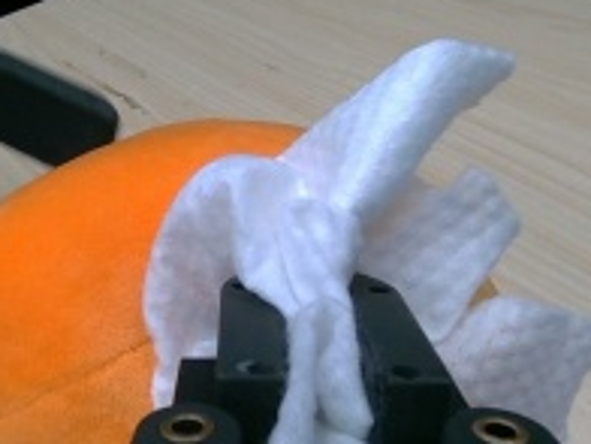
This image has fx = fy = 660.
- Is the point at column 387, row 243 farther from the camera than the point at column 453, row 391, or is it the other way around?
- the point at column 387, row 243
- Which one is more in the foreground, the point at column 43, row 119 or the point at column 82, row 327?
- the point at column 82, row 327
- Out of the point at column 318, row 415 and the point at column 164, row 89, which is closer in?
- the point at column 318, row 415
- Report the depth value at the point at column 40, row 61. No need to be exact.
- 43 cm
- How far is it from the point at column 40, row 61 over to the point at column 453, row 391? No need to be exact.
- 42 cm
